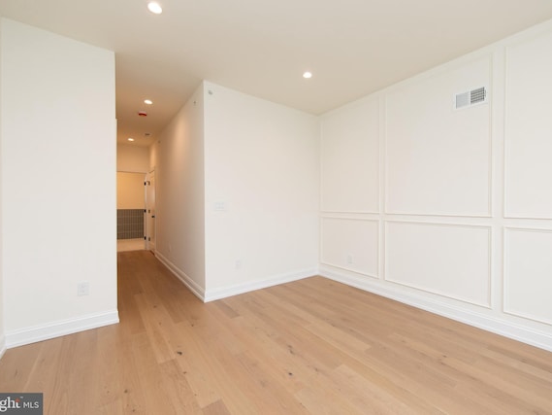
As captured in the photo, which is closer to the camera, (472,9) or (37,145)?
(472,9)

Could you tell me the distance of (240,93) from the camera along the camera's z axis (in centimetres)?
337

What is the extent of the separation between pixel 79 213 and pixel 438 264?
367cm

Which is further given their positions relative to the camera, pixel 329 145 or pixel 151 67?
pixel 329 145

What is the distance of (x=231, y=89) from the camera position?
3.29 m

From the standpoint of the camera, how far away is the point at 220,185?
3.19 m

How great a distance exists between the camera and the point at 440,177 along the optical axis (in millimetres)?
2616

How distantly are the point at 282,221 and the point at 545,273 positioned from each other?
9.31 feet

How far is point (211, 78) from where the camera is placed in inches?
119

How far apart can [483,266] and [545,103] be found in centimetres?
149

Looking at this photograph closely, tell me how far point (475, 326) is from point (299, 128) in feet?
10.9

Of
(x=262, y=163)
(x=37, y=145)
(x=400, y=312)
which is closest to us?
(x=37, y=145)

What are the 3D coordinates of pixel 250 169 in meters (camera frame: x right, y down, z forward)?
(-0.34, -0.52, 3.46)

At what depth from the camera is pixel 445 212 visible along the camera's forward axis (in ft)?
8.46

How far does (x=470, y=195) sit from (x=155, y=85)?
3.83 meters

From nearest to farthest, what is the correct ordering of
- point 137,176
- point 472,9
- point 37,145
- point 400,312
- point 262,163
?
point 472,9
point 37,145
point 400,312
point 262,163
point 137,176

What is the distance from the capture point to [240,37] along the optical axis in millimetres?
2273

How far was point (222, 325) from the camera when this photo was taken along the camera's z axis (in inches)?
97.0

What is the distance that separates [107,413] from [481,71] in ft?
12.9

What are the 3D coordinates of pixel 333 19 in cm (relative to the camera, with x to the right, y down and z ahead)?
(48, -154, 202)

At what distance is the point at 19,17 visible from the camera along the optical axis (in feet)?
6.95

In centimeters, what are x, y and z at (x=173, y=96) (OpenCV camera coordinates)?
(-143, -155, 356)

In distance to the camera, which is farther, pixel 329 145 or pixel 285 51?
pixel 329 145
